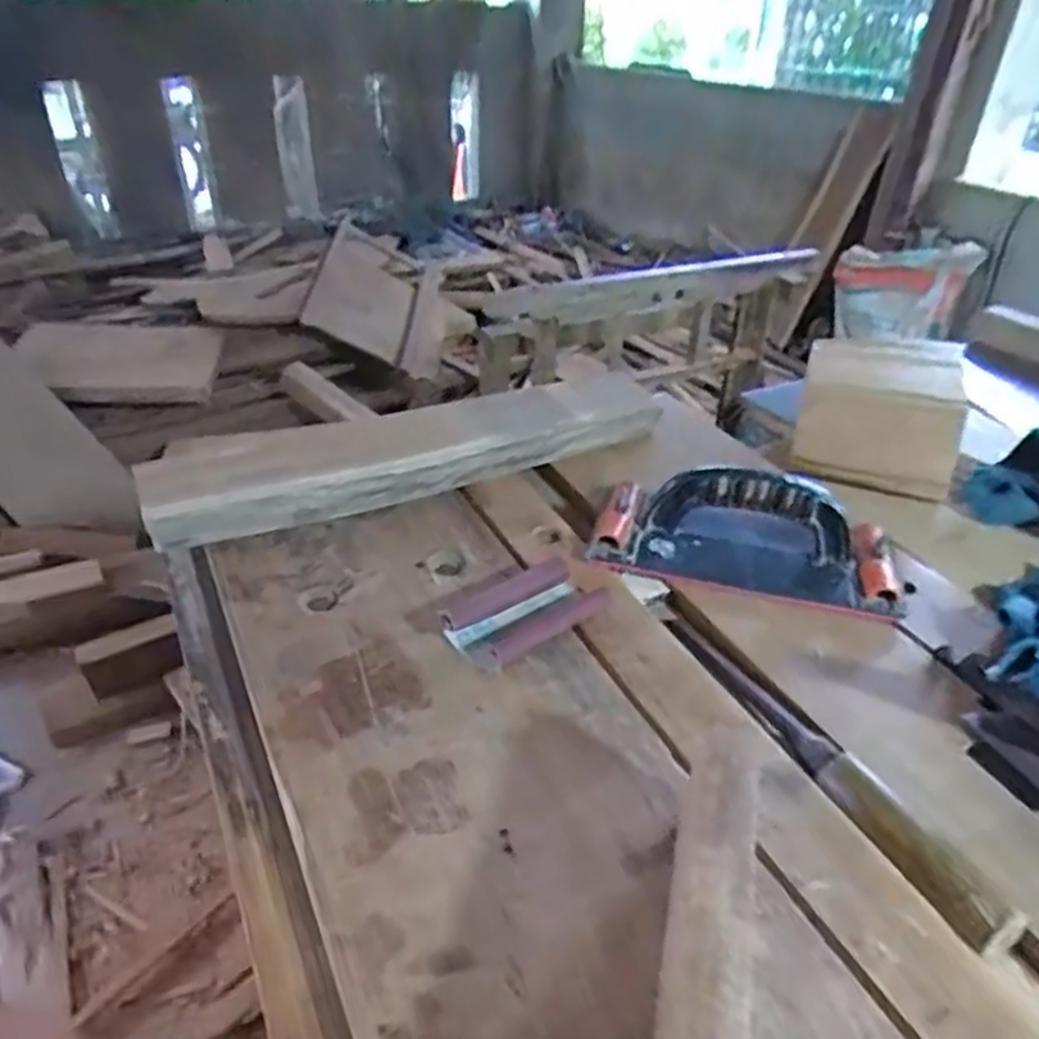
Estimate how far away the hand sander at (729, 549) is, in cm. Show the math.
Edge pixels: (593, 533), (913, 590)
Physical size ≈ 23.9 cm
Apparent size = √((913 - 593)² + (590 - 533)²) = 325 px
Focal length ≈ 770 px
Depth = focal length · physical size / apparent size = 770 · 23.9 / 325 = 56.6 cm
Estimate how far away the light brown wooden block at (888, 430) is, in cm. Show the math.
Edge pixels: (796, 420), (966, 420)
Physical size ≈ 16.4 cm
Apparent size = 966 - 796 = 170 px
Depth = focal length · physical size / apparent size = 770 · 16.4 / 170 = 74.3 cm
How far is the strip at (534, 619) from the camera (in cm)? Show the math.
Edge pixels: (451, 645), (571, 575)
Physical size ≈ 9.2 cm
Apparent size = √((571 - 451)² + (645 - 575)²) = 139 px
Depth = focal length · physical size / apparent size = 770 · 9.2 / 139 = 51.0 cm
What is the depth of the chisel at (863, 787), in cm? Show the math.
Edge pixels: (683, 618), (1037, 972)
Physical size ≈ 28.4 cm
Apparent size = √((1037 - 683)² + (972 - 618)²) = 501 px
Depth = focal length · physical size / apparent size = 770 · 28.4 / 501 = 43.6 cm
